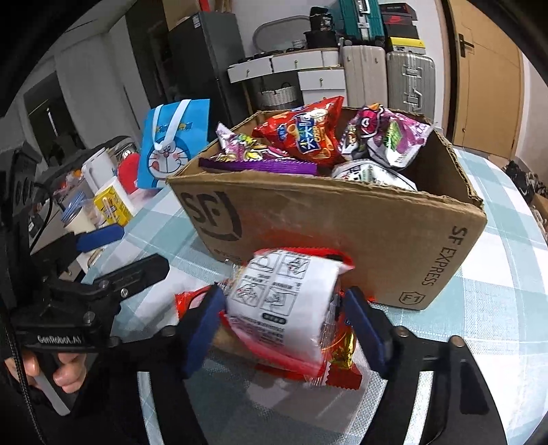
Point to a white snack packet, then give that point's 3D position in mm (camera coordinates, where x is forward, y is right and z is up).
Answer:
(284, 301), at (98, 0, -31)

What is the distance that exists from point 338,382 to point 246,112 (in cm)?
244.5

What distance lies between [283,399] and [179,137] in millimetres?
633

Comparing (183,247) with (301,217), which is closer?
(301,217)

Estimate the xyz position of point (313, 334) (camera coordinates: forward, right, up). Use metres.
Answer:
(0.088, 0.014, -0.045)

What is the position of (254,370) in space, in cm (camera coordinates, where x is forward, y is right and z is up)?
(14.4, -2.4, -10.8)

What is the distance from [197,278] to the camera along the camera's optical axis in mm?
214

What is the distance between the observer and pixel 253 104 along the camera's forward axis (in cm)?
189.8

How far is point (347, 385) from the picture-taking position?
114 mm

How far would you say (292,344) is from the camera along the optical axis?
0.091 metres

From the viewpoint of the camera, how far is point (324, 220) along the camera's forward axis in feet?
0.376

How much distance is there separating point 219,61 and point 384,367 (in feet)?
7.807

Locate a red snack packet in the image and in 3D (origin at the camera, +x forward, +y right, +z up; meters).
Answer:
(343, 373), at (0.116, 0.040, -0.092)

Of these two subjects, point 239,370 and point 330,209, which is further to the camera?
point 239,370

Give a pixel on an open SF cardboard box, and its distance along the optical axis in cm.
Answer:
(343, 233), 11.6 cm

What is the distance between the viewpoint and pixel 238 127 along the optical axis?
21.6 cm

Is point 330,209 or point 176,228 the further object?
point 176,228

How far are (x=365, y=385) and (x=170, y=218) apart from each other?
328 millimetres

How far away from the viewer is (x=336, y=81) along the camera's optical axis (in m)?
1.319

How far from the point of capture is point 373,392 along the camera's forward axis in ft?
0.376
